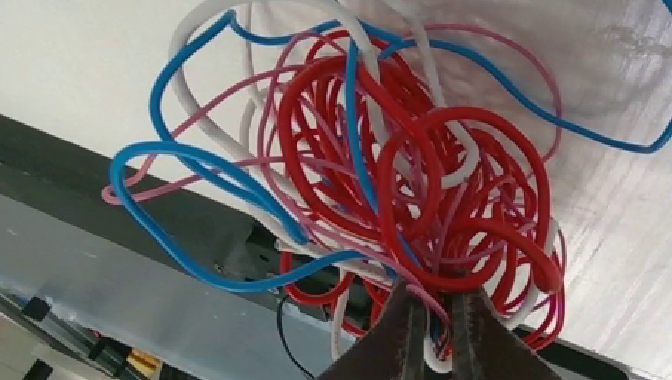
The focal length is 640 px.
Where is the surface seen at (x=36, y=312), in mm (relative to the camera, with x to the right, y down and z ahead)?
(-370, 155, 874)

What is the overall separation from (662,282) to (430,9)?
0.395 feet

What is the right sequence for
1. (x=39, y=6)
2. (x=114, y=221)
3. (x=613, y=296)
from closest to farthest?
(x=613, y=296), (x=39, y=6), (x=114, y=221)

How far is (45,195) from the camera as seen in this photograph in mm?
449

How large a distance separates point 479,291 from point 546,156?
65 mm

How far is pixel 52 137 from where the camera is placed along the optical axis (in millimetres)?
352

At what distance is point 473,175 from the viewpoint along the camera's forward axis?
0.459 feet

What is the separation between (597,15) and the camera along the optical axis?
132mm

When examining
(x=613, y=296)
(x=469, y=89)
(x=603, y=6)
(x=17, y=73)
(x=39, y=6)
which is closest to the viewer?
(x=603, y=6)

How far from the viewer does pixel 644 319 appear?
22.1 cm

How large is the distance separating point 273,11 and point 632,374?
0.692 ft

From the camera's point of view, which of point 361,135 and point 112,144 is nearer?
point 361,135

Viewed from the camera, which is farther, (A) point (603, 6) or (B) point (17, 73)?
(B) point (17, 73)

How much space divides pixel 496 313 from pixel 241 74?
0.14 meters

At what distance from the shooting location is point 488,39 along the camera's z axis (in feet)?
0.50

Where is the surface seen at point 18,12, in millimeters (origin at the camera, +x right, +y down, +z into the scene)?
(-114, -65, 259)

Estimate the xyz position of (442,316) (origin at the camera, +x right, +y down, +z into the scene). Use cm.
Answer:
(1.9, 2.3, 11.2)

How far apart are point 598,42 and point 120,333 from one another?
76.0 cm

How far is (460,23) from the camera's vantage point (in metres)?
0.15

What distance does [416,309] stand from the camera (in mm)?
114

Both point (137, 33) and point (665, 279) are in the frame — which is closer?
point (665, 279)

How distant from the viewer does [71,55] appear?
0.27 m

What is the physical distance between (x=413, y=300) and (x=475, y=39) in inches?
2.77
